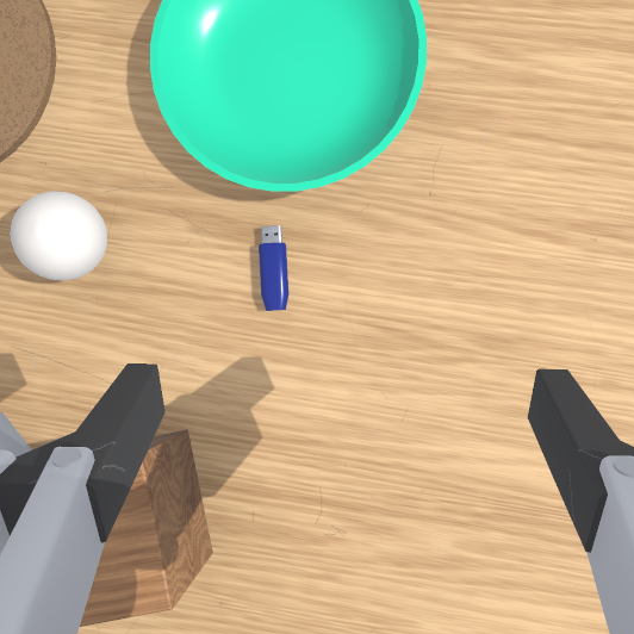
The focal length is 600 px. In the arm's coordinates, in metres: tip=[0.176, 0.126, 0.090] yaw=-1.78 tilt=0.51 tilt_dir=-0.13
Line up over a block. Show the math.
Block: pixel (153, 538)
Going straight down, the gripper lands at: (356, 366)
Offset right in the picture ≈ -0.063 m
Offset up in the picture ≈ -0.052 m
Picture right, in the arm's axes = (cos(yaw), sin(yaw)) = (cos(-1.78), sin(-1.78)) = (-0.208, -0.978)
Picture up, in the arm's axes = (-sin(yaw), cos(yaw)) = (0.978, -0.208)
Move = offset right * picture right + offset up * picture up = -0.063 * (-0.208, -0.978) + (-0.052) * (0.978, -0.208) = (-0.038, 0.072) m
New position = tip + move = (0.176, 0.126) + (-0.038, 0.072) = (0.138, 0.198) m
Length of the move = sqrt((-0.038)^2 + 0.072^2) = 0.081 m
Lined up to begin with (within 0.02 m)? 0.081 >= 0.02, so no
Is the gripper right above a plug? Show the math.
Plug: pixel (273, 268)
Going straight down, the gripper lands at: (356, 366)
Offset right in the picture ≈ -0.033 m
Offset up in the picture ≈ 0.038 m
Picture right, in the arm's axes = (cos(yaw), sin(yaw)) = (cos(-1.78), sin(-1.78)) = (-0.208, -0.978)
Picture up, in the arm's axes = (-sin(yaw), cos(yaw)) = (0.978, -0.208)
Move = offset right * picture right + offset up * picture up = -0.033 * (-0.208, -0.978) + 0.038 * (0.978, -0.208) = (0.044, 0.024) m
New position = tip + move = (0.176, 0.126) + (0.044, 0.024) = (0.220, 0.150) m
Length of the move = sqrt(0.044^2 + 0.024^2) = 0.050 m
Lined up (within 0.02 m)? 0.050 >= 0.02, so no
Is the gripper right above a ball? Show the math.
Ball: pixel (58, 235)
Going straight down, the gripper lands at: (356, 366)
Offset right in the picture ≈ -0.105 m
Offset up in the picture ≈ 0.047 m
Picture right, in the arm's axes = (cos(yaw), sin(yaw)) = (cos(-1.78), sin(-1.78)) = (-0.208, -0.978)
Picture up, in the arm's axes = (-sin(yaw), cos(yaw)) = (0.978, -0.208)
Move = offset right * picture right + offset up * picture up = -0.105 * (-0.208, -0.978) + 0.047 * (0.978, -0.208) = (0.068, 0.093) m
New position = tip + move = (0.176, 0.126) + (0.068, 0.093) = (0.244, 0.219) m
Length of the move = sqrt(0.068^2 + 0.093^2) = 0.115 m
Lined up (within 0.02 m)? 0.115 >= 0.02, so no
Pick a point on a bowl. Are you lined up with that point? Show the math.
Bowl: pixel (287, 84)
Going straight down, the gripper lands at: (356, 366)
Offset right in the picture ≈ -0.028 m
Offset up in the picture ≈ 0.112 m
Picture right, in the arm's axes = (cos(yaw), sin(yaw)) = (cos(-1.78), sin(-1.78)) = (-0.208, -0.978)
Picture up, in the arm's axes = (-sin(yaw), cos(yaw)) = (0.978, -0.208)
Move = offset right * picture right + offset up * picture up = -0.028 * (-0.208, -0.978) + 0.112 * (0.978, -0.208) = (0.115, 0.004) m
New position = tip + move = (0.176, 0.126) + (0.115, 0.004) = (0.291, 0.130) m
Length of the move = sqrt(0.115^2 + 0.004^2) = 0.115 m
Lined up (within 0.02 m)? 0.115 >= 0.02, so no
